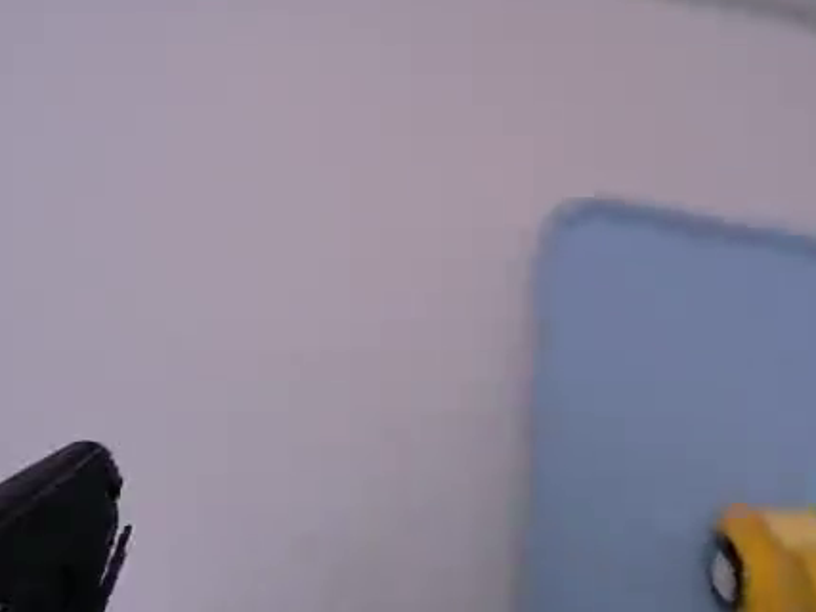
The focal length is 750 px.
- Is the blue tray near (683, 371) at a distance of less than 0.1 metres from the tips of the gripper fingers? Return a boolean.
- False
- What move do the gripper fingers need, in their own frame, to reach the wheel near (727, 572), in metres?
- 0.099 metres right, 0.187 metres down, 0.133 metres forward
